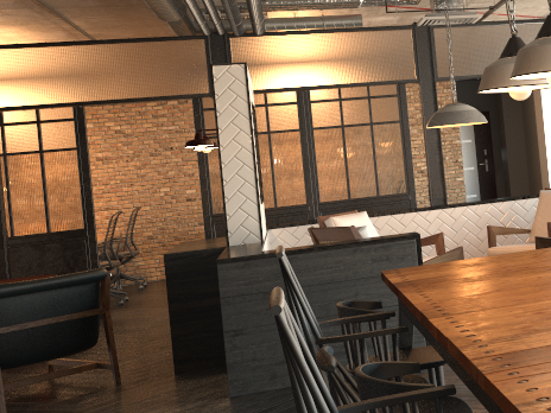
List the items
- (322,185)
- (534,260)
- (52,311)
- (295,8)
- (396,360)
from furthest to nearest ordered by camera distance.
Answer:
(322,185)
(295,8)
(52,311)
(534,260)
(396,360)

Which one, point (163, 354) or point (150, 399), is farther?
point (163, 354)

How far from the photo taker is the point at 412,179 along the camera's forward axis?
38.5 ft

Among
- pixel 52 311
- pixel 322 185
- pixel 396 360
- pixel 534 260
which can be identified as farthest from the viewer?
pixel 322 185

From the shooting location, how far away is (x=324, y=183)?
11767 mm

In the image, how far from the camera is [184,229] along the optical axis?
1552 cm

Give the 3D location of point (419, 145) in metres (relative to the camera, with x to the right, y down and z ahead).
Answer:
(2.03, -0.90, 15.46)

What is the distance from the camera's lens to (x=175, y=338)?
304 inches

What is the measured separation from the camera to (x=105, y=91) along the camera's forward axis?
35.1ft

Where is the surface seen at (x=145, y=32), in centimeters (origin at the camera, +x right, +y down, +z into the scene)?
(-142, -205, 1299)

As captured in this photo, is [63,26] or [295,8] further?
[63,26]

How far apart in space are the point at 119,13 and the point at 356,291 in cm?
591

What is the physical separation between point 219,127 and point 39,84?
3.50m

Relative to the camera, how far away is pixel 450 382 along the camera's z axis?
5.87 meters

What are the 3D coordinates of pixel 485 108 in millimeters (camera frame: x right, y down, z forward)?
(3517, -1727, 18017)

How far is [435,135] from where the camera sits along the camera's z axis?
35.1 ft

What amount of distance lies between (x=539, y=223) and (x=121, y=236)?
7574mm

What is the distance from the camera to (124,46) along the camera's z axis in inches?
421

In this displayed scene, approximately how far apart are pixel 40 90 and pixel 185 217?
16.5 ft

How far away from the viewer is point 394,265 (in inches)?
257

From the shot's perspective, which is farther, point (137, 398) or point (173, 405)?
point (137, 398)

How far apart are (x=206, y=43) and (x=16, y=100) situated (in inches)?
65.7

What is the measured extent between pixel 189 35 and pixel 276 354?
5.38 metres
